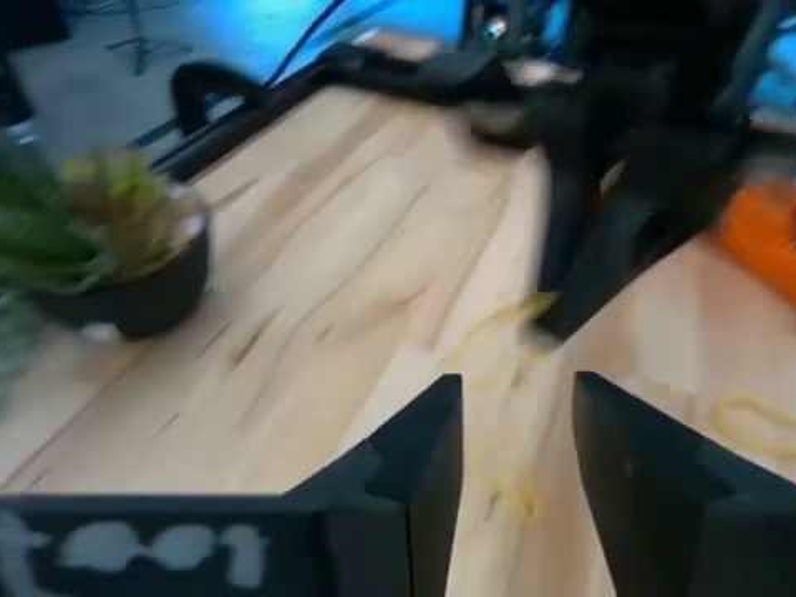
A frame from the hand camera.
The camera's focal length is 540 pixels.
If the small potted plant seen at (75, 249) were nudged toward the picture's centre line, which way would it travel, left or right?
Right.
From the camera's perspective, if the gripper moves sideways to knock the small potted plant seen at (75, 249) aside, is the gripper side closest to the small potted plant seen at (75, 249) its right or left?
Left.
